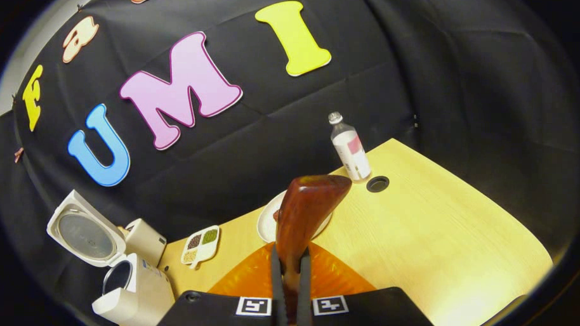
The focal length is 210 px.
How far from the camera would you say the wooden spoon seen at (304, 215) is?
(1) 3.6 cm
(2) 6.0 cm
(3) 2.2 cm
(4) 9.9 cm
(4)
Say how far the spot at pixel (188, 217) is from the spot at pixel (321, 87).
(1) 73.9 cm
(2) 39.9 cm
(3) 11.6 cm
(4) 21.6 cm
(1)
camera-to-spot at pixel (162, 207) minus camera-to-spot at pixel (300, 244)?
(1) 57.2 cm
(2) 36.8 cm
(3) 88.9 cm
(1)
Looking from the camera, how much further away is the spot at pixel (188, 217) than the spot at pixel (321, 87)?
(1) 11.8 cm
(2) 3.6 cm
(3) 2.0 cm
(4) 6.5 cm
(1)
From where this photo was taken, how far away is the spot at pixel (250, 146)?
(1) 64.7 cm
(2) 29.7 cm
(1)
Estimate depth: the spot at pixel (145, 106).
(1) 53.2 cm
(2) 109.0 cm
(1)
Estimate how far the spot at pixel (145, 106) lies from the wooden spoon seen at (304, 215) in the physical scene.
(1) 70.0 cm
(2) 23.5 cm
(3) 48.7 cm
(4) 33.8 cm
(1)
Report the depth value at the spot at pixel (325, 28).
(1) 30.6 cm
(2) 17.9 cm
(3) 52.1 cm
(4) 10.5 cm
(3)
